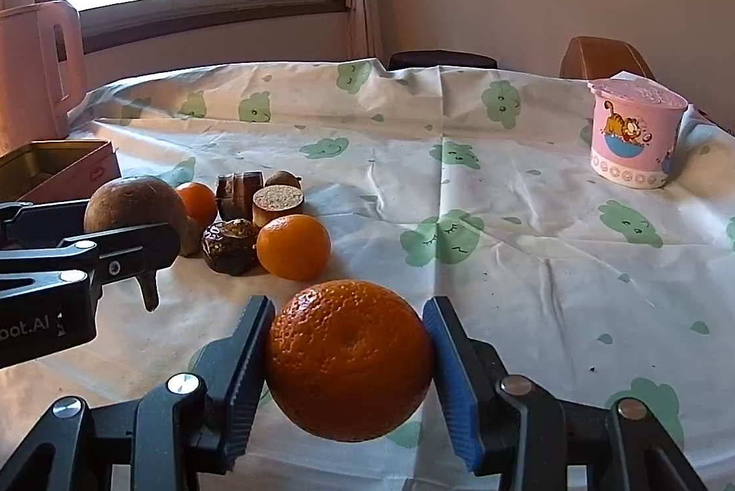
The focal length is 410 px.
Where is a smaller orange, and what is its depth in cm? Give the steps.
Pixel: (292, 244)
Edges: (256, 247), (330, 247)
Size in pixels = 330 - 256 = 74 px
Actual size: about 3.9 cm
Depth = focal length * actual size / size in pixels = 410 * 3.9 / 74 = 21.6 cm
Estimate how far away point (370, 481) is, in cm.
11.3
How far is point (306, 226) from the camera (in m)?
0.21
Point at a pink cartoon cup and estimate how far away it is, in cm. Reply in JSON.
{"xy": [637, 112], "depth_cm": 27.5}
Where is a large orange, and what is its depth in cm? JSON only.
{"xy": [346, 352], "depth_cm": 9.2}
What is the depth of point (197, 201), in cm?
25.3
